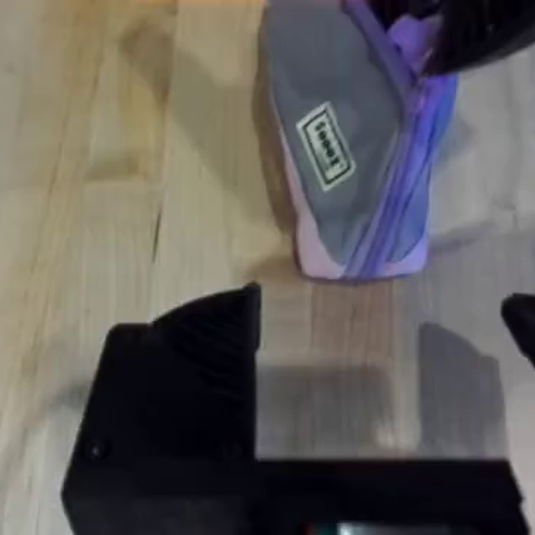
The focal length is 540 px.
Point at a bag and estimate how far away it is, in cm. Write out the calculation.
Position in the image: (363, 112)
Edge pixels: (282, 145), (447, 122)
Apparent size = √((447 − 282)² + (145 − 122)²) = 167 px
Actual size ≈ 8.3 cm
Distance = focal length × actual size ÷ apparent size = 540 × 8.3 ÷ 167 = 26.8 cm
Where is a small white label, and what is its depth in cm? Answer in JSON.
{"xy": [323, 140], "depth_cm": 26.8}
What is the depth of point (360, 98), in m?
0.248
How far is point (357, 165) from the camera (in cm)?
25.2
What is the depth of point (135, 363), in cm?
14.9
